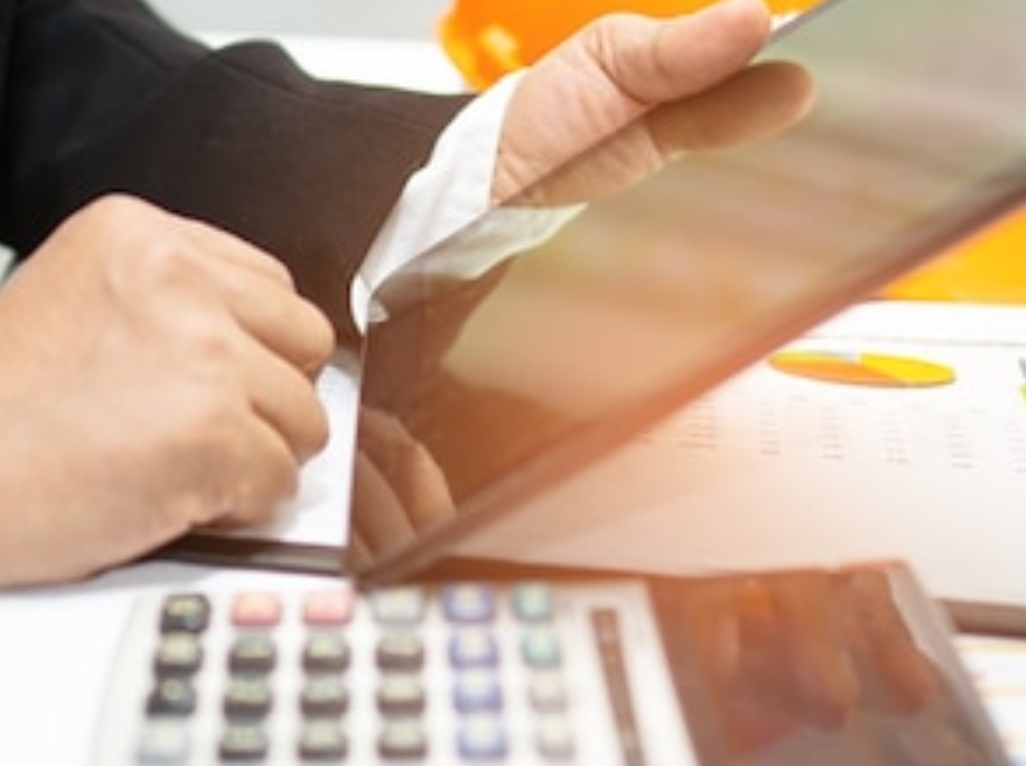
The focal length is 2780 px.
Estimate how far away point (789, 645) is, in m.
0.592
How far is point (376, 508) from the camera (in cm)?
63.8
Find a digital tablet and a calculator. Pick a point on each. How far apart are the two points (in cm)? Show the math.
Digital tablet: at (821, 187), depth ≈ 62.9 cm
Calculator: at (548, 739), depth ≈ 56.1 cm
Difference across the image ≈ 13.3 cm
Depth difference = 62.9 − 56.1 = 6.8 cm
Total distance = √(difference across the image² + depth difference²) = √(13.3² + 6.8²) = 14.9 cm
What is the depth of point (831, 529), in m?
0.668
